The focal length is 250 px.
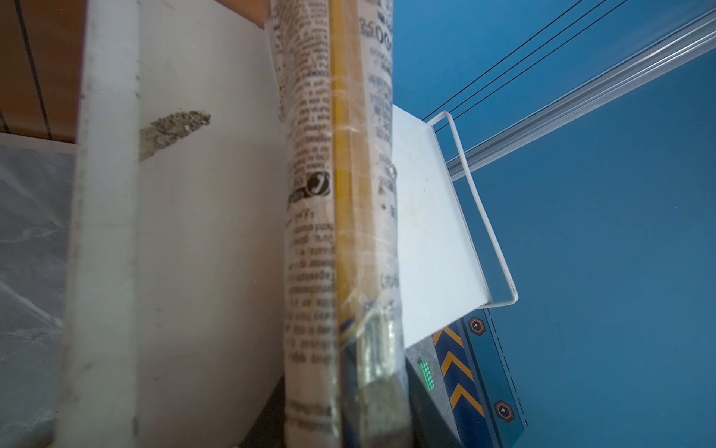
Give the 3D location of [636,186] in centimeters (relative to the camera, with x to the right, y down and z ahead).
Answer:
(56.4, -6.0, 49.1)

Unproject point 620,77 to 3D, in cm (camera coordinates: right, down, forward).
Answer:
(53.5, -26.1, 49.4)

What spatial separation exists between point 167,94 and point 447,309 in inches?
8.41

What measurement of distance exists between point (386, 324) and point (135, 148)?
83 millimetres

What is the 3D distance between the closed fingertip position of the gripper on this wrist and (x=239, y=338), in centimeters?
4.2

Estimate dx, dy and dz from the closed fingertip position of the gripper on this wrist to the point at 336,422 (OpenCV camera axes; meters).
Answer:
(-0.002, -0.007, -0.037)

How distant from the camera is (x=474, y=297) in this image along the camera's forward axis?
0.766 feet

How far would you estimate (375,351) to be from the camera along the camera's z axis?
0.203ft

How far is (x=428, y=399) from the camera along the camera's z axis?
6.9 cm

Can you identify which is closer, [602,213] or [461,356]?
[602,213]

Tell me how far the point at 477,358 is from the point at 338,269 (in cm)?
80.8

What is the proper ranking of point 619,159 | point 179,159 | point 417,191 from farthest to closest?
point 619,159 → point 417,191 → point 179,159

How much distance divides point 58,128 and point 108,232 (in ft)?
1.444

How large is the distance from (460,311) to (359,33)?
0.659 ft

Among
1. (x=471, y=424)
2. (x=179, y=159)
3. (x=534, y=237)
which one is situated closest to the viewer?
(x=179, y=159)

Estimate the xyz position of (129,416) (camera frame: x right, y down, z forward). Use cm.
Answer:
(-4.7, 4.0, 5.4)

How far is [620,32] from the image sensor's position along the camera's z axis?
1.374 ft

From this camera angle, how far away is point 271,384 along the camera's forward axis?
0.097m

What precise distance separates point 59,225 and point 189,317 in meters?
0.371

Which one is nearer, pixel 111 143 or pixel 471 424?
pixel 111 143

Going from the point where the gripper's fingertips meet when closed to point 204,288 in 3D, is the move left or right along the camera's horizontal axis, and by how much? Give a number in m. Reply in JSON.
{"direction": "left", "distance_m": 0.053}

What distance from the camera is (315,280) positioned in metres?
0.064

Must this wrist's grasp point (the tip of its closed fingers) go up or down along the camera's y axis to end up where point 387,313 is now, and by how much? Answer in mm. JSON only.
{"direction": "up", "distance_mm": 28}

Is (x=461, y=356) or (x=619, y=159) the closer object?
(x=619, y=159)

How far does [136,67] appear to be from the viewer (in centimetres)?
7.8

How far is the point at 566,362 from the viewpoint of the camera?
1.836 ft

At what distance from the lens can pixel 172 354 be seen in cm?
8.1
